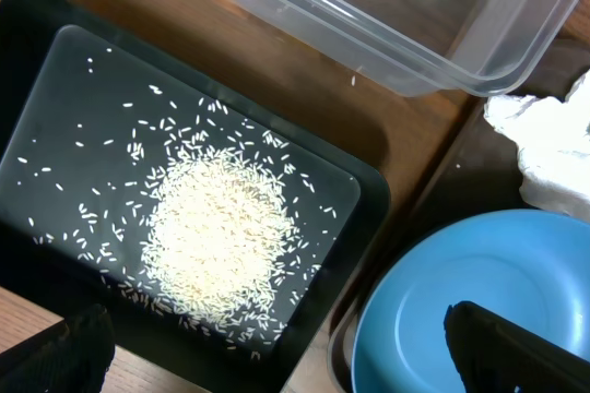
> How far in front of the tool tip does the blue bowl at pixel (528,262) sit along the gripper's axis, ignoring sideways offset?
5.5 inches or so.
> How far must the arm move sideways so the gripper is aligned with the blue bowl at pixel (528,262)?
7.3 inches right.
